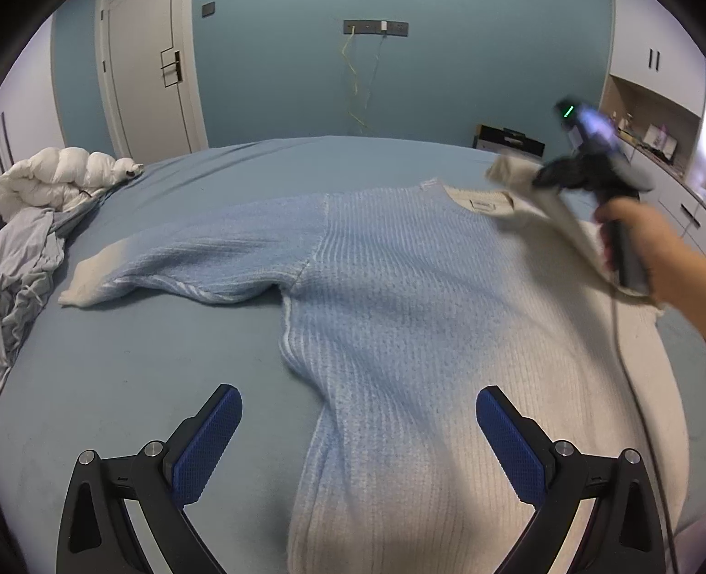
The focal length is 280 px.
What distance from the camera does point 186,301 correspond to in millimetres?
310

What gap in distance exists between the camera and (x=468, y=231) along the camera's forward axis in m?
0.403

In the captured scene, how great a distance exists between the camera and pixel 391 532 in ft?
0.449

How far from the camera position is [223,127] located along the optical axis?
1455 mm

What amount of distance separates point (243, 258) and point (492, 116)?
5.543 feet

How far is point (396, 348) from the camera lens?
10.39 inches

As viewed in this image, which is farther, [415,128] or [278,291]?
[415,128]

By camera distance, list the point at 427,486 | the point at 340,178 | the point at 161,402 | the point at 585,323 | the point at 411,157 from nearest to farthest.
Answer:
the point at 427,486 < the point at 161,402 < the point at 585,323 < the point at 340,178 < the point at 411,157

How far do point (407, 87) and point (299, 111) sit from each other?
631 millimetres

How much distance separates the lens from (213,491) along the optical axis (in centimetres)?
16.8

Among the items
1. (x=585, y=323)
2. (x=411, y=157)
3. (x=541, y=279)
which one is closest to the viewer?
(x=585, y=323)

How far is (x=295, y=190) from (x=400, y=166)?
244 mm

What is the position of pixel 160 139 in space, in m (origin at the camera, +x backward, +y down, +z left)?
(-1.448, -1.073, 1.363)

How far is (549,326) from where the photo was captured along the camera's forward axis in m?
0.276

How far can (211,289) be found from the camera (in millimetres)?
302

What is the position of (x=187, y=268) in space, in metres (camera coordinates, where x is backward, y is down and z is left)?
(-0.321, -0.028, 0.215)

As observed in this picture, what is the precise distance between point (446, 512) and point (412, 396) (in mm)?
109

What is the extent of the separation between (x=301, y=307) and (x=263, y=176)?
1.278 feet

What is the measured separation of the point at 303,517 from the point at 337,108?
5.628 ft

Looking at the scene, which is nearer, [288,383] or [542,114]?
[288,383]

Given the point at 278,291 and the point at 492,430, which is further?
the point at 278,291

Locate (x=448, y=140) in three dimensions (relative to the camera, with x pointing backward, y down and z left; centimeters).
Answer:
(-145.5, -89.0, -56.5)

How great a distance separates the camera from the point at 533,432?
68 mm
